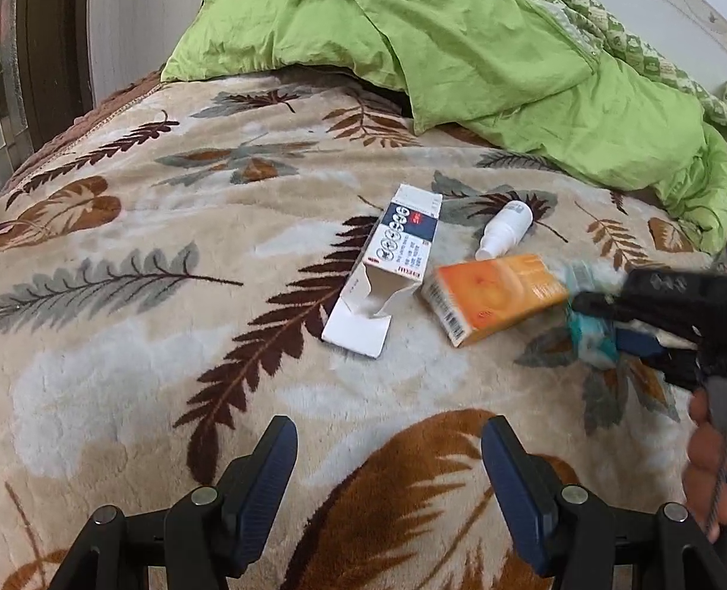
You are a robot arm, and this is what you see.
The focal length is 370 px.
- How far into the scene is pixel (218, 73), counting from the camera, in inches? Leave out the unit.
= 18.7
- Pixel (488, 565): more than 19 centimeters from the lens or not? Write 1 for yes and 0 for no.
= 0
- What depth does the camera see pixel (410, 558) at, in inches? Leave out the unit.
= 4.8
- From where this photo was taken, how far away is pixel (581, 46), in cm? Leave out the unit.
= 40.6
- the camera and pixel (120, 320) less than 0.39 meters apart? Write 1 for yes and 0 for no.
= 1
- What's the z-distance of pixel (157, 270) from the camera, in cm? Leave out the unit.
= 21.2
